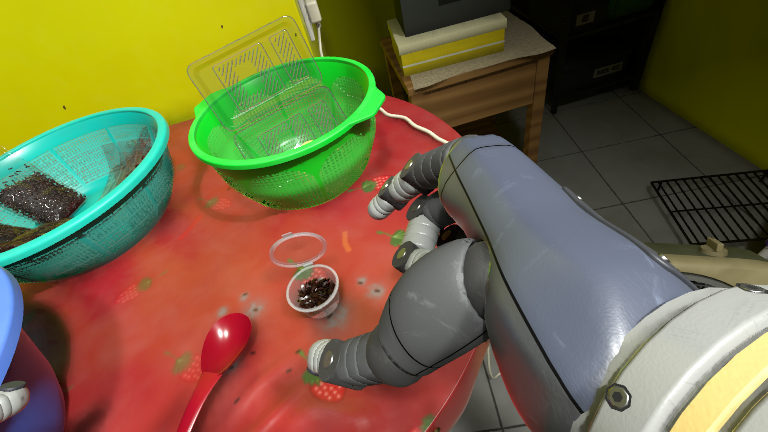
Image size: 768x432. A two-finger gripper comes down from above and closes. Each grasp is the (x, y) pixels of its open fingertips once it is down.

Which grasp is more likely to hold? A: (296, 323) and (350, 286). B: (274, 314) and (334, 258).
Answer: A

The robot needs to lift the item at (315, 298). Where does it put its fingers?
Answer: [[294, 317], [346, 283]]

